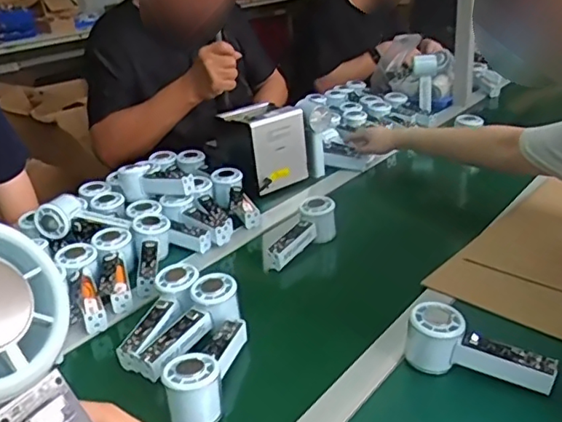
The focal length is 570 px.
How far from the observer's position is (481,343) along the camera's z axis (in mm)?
599

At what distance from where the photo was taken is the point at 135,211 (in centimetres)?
90.6

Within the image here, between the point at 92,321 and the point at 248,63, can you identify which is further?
the point at 248,63

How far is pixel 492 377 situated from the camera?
23.62 inches

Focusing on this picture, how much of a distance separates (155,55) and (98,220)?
52.2 cm

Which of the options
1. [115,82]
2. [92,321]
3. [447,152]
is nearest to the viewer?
[92,321]

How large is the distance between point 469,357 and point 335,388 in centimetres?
23.9

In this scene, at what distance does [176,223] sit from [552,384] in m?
0.561

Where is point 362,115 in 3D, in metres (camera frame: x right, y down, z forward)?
(0.183, -0.215, 1.283)

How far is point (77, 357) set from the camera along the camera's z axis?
72.1 cm

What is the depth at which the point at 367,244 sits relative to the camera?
45.58 inches

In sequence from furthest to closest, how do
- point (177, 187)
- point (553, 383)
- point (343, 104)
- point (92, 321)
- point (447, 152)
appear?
point (343, 104), point (447, 152), point (177, 187), point (92, 321), point (553, 383)

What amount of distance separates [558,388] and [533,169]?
43.0cm

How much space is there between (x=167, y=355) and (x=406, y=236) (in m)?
0.611

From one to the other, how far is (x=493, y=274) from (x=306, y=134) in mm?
437

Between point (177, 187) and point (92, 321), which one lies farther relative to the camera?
point (177, 187)

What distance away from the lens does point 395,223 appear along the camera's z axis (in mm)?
1121

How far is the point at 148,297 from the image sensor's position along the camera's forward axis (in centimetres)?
77.2

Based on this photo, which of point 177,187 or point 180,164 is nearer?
point 177,187

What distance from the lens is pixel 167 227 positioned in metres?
0.859

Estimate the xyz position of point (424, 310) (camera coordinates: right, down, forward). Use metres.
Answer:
(0.155, 0.108, 0.620)

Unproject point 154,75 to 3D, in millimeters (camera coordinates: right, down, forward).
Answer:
(-274, -295, 1240)

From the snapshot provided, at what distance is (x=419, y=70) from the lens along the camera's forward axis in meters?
1.376
